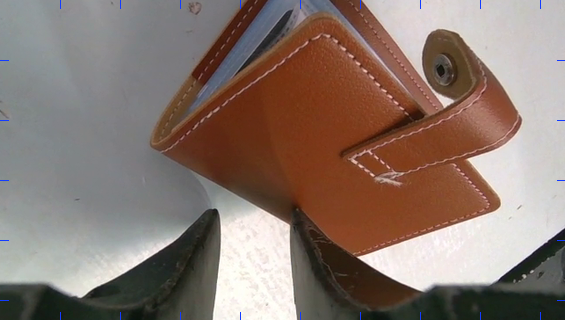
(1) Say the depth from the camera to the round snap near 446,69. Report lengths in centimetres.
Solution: 11.7 cm.
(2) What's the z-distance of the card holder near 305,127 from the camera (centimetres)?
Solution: 11.0 cm.
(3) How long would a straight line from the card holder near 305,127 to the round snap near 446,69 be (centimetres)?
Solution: 4.7 cm.
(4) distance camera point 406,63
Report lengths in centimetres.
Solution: 15.4 cm.
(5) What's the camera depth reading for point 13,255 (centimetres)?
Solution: 12.0 cm.
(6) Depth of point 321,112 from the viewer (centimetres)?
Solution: 10.7 cm.
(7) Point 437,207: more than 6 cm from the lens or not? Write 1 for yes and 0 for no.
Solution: 1
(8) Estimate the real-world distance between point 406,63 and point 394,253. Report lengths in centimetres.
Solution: 10.7 cm.
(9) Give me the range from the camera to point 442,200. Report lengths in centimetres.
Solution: 13.1 cm.
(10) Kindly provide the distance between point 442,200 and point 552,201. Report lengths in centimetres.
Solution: 18.9 cm.
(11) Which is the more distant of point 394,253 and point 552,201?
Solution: Point 552,201.
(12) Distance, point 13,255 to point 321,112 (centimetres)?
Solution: 11.2 cm.
